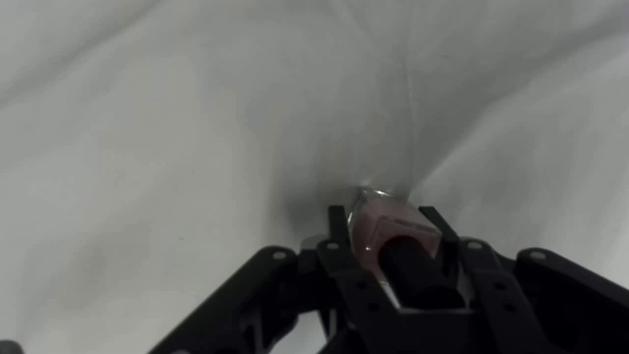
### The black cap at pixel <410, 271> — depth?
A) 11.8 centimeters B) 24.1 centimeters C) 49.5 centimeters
A)

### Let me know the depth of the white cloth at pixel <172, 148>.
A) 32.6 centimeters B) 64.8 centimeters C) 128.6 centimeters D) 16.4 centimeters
D)

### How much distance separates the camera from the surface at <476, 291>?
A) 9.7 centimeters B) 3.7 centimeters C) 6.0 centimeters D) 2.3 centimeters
A)

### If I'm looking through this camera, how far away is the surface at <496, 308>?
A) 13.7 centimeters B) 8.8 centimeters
B)

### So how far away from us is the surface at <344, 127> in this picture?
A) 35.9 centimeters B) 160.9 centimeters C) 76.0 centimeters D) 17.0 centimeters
D)

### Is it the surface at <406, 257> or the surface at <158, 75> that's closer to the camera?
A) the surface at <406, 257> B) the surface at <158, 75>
A)

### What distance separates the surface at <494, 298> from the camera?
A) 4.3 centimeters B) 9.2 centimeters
B)

